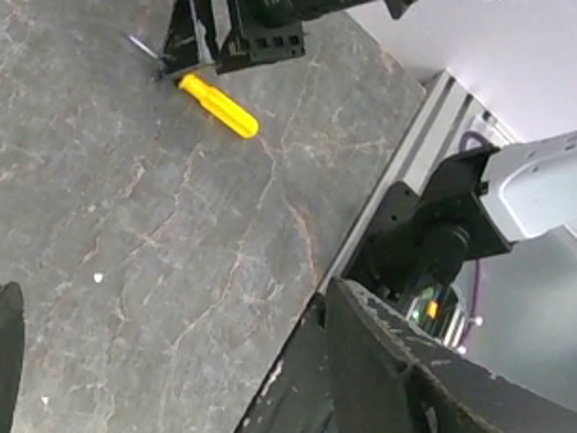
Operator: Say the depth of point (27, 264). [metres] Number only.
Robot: 0.502
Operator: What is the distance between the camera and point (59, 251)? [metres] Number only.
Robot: 0.521
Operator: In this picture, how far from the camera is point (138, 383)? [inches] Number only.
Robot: 20.4
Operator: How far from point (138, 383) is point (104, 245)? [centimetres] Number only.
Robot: 10.5
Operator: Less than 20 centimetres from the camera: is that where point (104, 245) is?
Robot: no
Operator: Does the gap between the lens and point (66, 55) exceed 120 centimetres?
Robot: no
